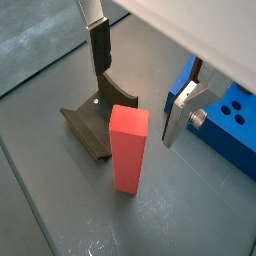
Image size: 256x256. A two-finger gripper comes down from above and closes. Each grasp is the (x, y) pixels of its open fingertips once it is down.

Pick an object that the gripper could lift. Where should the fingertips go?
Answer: [[102, 141], [155, 142]]

